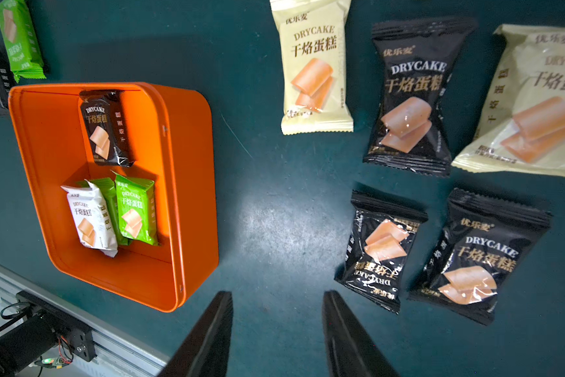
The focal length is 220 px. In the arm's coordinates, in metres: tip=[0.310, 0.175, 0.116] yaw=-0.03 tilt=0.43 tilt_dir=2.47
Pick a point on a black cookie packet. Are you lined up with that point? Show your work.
Black cookie packet: at (492, 230)
Spot straight below the gripper: (317, 218)
Gap right in the image ≈ 0.113 m
Gap up in the image ≈ 0.014 m, ignoring height (the point only appears below the landing spot because of the viewpoint)
Image right, in the arm's axes = (cos(yaw), sin(yaw)) = (cos(-0.03), sin(-0.03)) = (1.000, -0.030)
Image up, in the arm's axes = (-sin(yaw), cos(yaw)) = (0.030, 1.000)
Move = gap right × image right + gap up × image up = 0.113 × (1.000, -0.030) + 0.014 × (0.030, 1.000) = (0.113, 0.011) m
Target = tip + move = (0.310, 0.175) + (0.113, 0.011) = (0.423, 0.186) m
Length of the move = √(0.113² + 0.011²) = 0.114 m
Lined up (within 0.02 m)? 0.114 ≥ 0.02, so no
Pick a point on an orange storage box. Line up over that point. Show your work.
Orange storage box: at (155, 275)
Spot straight below the gripper: (317, 218)
Gap right in the image ≈ -0.174 m
Gap up in the image ≈ -0.079 m
Image right, in the arm's axes = (cos(yaw), sin(yaw)) = (cos(-0.03), sin(-0.03)) = (1.000, -0.030)
Image up, in the arm's axes = (-sin(yaw), cos(yaw)) = (0.030, 1.000)
Move = gap right × image right + gap up × image up = -0.174 × (1.000, -0.030) + (-0.079) × (0.030, 1.000) = (-0.176, -0.074) m
Target = tip + move = (0.310, 0.175) + (-0.176, -0.074) = (0.134, 0.101) m
Length of the move = √((-0.176)² + (-0.074)²) = 0.191 m
Lined up already (within 0.02 m)? 0.191 ≥ 0.02, so no
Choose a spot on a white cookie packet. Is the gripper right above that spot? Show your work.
White cookie packet: at (88, 204)
Spot straight below the gripper: (317, 218)
Gap right in the image ≈ -0.243 m
Gap up in the image ≈ -0.004 m
Image right, in the arm's axes = (cos(yaw), sin(yaw)) = (cos(-0.03), sin(-0.03)) = (1.000, -0.030)
Image up, in the arm's axes = (-sin(yaw), cos(yaw)) = (0.030, 1.000)
Move = gap right × image right + gap up × image up = -0.243 × (1.000, -0.030) + (-0.004) × (0.030, 1.000) = (-0.243, 0.003) m
Target = tip + move = (0.310, 0.175) + (-0.243, 0.003) = (0.067, 0.178) m
Length of the move = √((-0.243)² + 0.003²) = 0.243 m
Lined up (within 0.02 m)? 0.243 ≥ 0.02, so no
